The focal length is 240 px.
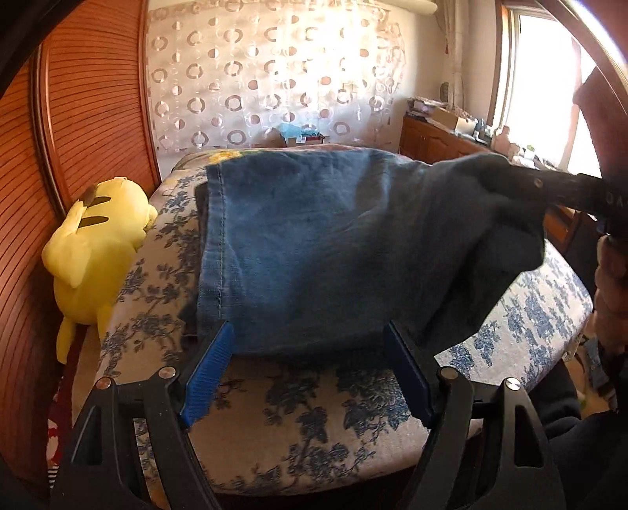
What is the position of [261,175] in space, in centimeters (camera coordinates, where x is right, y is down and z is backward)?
(-4.0, -7.6, -19.1)

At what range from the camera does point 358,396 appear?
134 mm

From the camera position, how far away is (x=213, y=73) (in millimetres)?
1325

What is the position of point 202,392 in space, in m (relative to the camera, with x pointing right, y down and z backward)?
(-0.037, 0.044, -0.072)

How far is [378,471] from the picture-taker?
0.319 feet

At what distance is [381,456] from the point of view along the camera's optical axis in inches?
4.10

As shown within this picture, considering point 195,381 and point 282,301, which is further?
point 282,301

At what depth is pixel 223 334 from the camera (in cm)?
9.7

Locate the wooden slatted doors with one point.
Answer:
[90,98]

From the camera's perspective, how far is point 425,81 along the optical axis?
1.65 m

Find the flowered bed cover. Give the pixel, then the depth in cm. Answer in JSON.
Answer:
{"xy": [298, 424], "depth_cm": 12.1}

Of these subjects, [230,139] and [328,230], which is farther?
[230,139]

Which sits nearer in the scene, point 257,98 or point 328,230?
point 328,230

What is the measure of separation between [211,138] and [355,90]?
1.28 meters

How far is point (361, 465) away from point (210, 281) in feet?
0.45

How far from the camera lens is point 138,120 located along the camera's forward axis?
74.6cm

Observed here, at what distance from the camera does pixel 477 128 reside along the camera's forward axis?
1384 mm

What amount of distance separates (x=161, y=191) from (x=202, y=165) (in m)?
0.31

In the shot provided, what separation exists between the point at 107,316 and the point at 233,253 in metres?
0.41
